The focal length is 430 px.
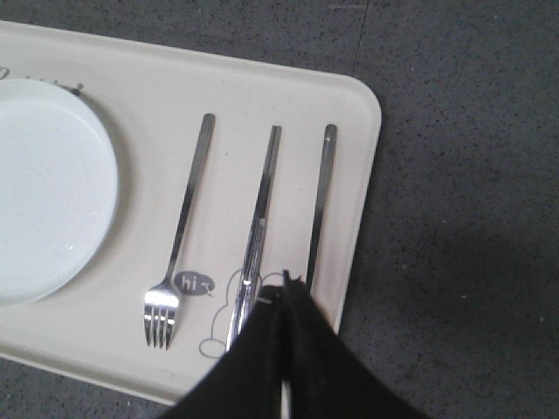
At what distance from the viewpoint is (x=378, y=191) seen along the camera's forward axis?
32.4 centimetres

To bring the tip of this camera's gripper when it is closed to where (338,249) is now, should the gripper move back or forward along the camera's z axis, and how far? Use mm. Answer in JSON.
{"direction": "forward", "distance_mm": 201}

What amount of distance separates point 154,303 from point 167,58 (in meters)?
0.20

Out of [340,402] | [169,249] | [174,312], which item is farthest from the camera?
[169,249]

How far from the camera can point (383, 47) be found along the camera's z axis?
13.50 inches

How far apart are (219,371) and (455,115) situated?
30.7 cm

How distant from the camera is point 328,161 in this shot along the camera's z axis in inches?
12.95

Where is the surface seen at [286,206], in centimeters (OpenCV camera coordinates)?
(0.8, 0.5, 32.8)

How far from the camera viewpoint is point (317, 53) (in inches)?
13.65

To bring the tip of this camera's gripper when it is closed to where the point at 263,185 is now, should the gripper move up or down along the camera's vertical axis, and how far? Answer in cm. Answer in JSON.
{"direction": "up", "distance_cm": 4.3}

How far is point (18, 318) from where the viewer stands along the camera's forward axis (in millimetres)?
334

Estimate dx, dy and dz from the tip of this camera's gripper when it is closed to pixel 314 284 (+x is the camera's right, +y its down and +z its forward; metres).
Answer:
(0.025, 0.030, 0.199)

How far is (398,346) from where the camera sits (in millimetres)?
304

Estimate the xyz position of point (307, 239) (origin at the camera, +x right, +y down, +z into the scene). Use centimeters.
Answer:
(2.3, 3.0, 32.2)

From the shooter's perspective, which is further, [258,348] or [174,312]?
[174,312]

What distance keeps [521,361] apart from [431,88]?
0.20 metres

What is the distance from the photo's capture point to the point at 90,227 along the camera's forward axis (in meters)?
0.34

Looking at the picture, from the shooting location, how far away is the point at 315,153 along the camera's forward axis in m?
0.33

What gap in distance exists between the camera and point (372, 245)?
31.8 centimetres

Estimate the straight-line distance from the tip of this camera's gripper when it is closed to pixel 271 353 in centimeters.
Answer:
3.6

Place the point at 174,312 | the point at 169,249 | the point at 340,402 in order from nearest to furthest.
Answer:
the point at 340,402 < the point at 174,312 < the point at 169,249

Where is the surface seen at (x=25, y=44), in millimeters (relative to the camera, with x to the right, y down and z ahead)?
(-211, -130, 365)

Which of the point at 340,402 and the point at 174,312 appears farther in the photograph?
the point at 174,312

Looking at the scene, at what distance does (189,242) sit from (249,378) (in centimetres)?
26.6

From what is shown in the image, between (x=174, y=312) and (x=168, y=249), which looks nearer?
(x=174, y=312)

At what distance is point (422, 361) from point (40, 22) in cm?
41.2

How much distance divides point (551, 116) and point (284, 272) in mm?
229
